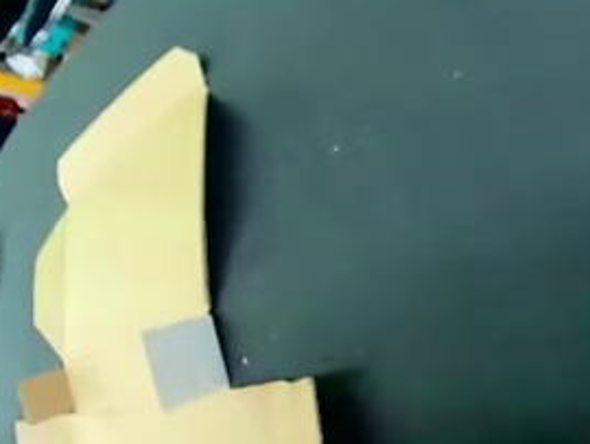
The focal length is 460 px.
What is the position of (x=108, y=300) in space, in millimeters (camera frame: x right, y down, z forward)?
(-132, 47, 300)

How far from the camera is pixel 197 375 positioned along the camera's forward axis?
0.641ft

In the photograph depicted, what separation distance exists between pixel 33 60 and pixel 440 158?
3.25 metres

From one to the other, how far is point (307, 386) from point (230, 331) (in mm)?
74

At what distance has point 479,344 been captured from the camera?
14.3 cm

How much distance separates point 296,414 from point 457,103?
5.69 inches

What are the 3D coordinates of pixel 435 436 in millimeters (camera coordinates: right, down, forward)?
(50, 75, 144)

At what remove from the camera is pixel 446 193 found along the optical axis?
0.17 m

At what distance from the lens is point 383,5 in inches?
8.21

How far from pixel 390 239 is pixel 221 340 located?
0.331ft

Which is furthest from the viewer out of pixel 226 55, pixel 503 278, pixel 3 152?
pixel 3 152

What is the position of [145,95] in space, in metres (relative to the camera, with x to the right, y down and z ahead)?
(-0.104, -0.093, 0.301)

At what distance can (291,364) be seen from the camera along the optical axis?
19.0 cm

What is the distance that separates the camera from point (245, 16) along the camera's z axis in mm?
277

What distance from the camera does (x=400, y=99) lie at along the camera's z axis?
188 millimetres

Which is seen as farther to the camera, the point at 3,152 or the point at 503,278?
the point at 3,152

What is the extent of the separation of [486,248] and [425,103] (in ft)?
0.22

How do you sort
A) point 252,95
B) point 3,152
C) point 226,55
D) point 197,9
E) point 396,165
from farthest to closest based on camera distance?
point 3,152 → point 197,9 → point 226,55 → point 252,95 → point 396,165

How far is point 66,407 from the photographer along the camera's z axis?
0.32 metres

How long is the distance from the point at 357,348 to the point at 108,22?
0.47m

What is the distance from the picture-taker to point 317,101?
0.22 m

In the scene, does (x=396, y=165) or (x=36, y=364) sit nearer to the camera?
(x=396, y=165)

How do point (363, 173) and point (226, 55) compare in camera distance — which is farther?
point (226, 55)
